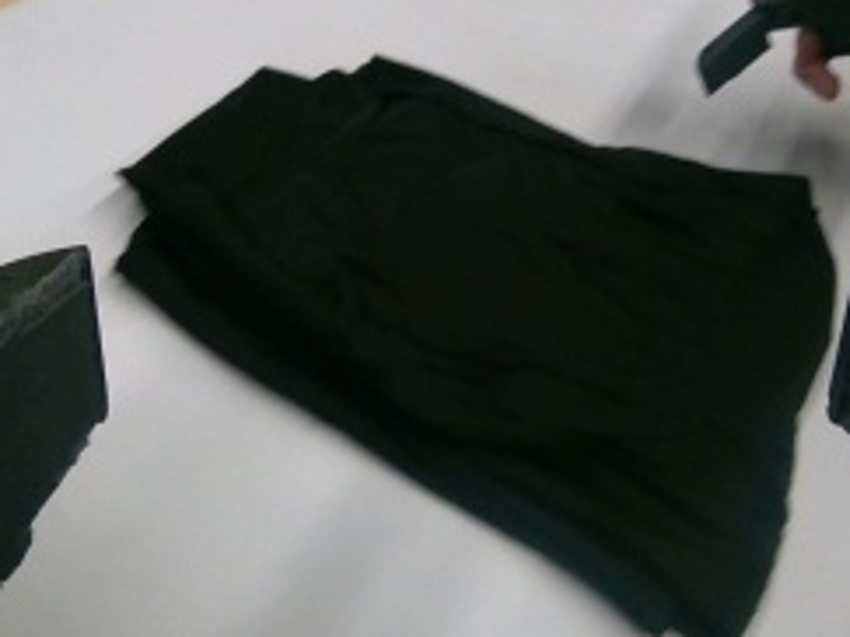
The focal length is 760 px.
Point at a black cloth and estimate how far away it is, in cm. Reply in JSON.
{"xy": [529, 302], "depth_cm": 30.8}
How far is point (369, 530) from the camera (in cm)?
24.6
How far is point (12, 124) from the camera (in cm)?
36.1
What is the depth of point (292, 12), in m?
0.457
